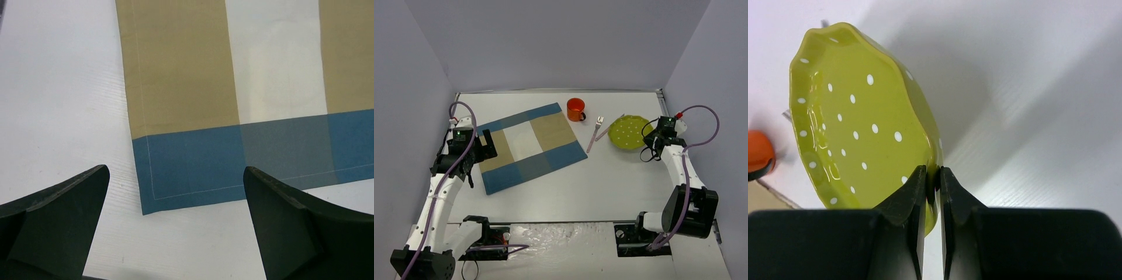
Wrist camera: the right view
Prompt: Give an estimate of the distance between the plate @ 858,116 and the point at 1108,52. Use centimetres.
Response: Roughly 21.7 cm.

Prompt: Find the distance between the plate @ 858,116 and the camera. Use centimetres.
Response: Roughly 18.8 cm.

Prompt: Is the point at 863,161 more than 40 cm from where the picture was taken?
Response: Nope.

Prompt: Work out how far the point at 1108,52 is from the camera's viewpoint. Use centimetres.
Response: Roughly 19.4 cm.

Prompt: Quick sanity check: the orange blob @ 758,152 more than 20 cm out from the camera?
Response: Yep.

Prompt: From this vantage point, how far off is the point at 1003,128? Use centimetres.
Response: Roughly 23.7 cm.

